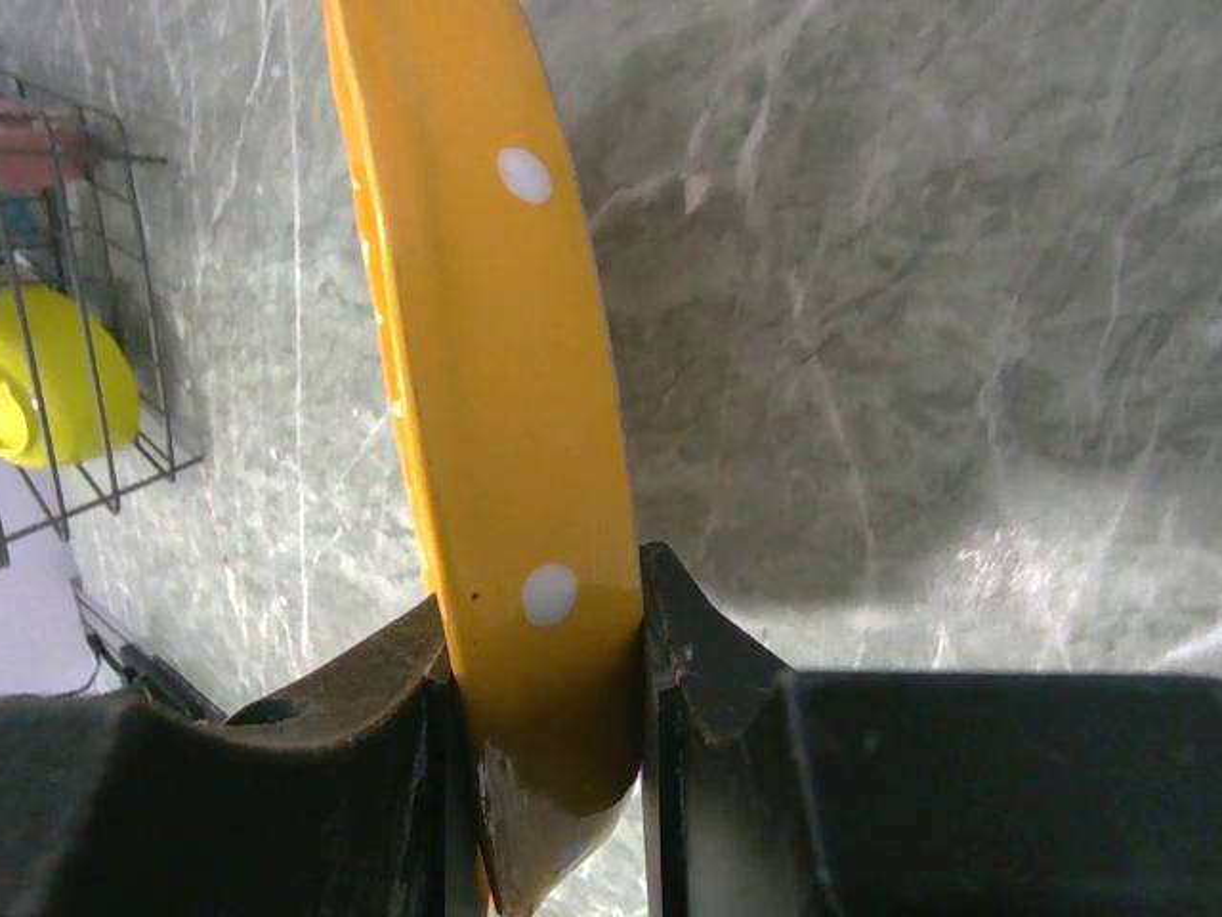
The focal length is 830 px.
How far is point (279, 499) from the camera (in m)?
0.43
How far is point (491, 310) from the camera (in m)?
0.09
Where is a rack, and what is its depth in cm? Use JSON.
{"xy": [104, 224], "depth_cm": 52.1}
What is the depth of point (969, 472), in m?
0.17
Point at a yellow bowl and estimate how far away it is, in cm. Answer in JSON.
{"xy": [8, 409], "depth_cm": 45.7}
